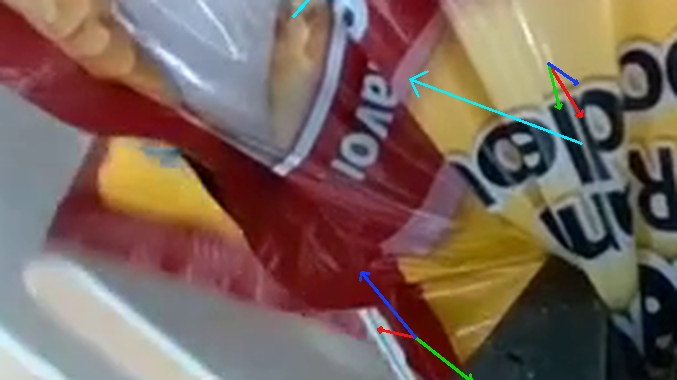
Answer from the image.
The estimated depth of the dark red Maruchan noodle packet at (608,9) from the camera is 79 mm.
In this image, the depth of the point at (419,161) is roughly 95 mm.
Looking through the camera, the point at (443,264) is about 99 mm away.
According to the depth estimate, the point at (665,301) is 80 mm from the camera.
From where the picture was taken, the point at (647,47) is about 79 mm away.
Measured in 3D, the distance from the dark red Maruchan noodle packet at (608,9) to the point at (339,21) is 29 mm.
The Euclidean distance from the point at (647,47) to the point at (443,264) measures 36 mm.
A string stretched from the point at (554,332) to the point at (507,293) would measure 24 mm.
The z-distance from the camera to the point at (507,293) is 98 mm.
